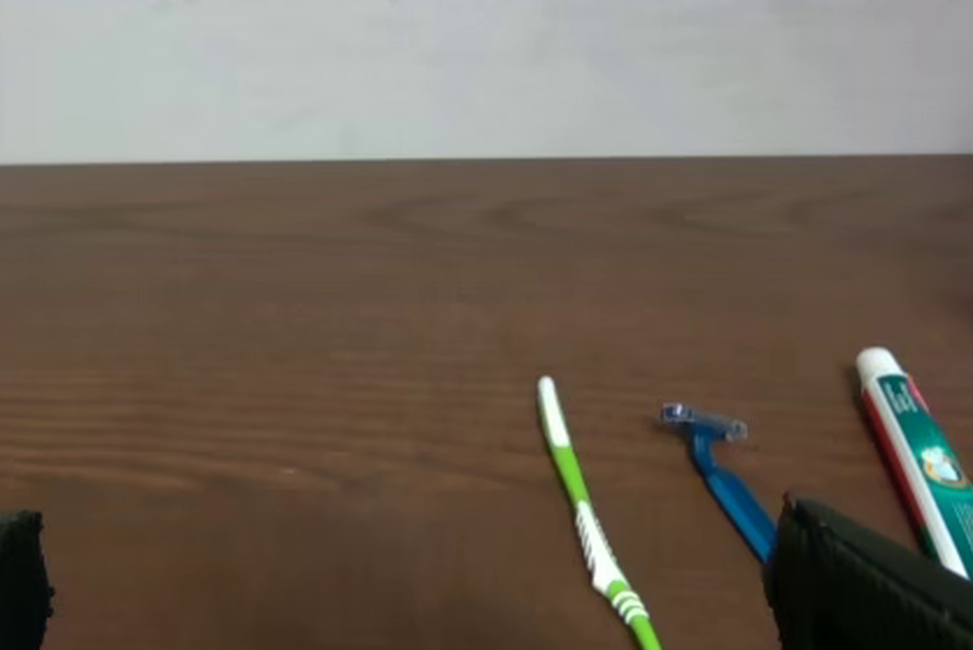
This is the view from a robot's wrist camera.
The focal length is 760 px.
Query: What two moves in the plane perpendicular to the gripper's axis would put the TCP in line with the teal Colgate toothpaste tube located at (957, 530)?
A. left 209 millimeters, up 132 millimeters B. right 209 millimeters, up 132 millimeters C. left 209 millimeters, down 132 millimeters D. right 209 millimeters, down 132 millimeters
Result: D
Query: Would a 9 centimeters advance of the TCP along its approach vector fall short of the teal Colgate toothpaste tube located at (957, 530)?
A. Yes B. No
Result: A
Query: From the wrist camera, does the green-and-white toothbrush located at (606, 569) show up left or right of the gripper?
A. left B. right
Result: B
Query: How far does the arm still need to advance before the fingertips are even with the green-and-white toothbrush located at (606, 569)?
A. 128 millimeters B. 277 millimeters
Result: A
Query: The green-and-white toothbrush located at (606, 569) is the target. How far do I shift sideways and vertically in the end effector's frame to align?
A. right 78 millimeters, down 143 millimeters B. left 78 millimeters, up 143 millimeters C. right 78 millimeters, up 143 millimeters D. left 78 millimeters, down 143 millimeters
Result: A
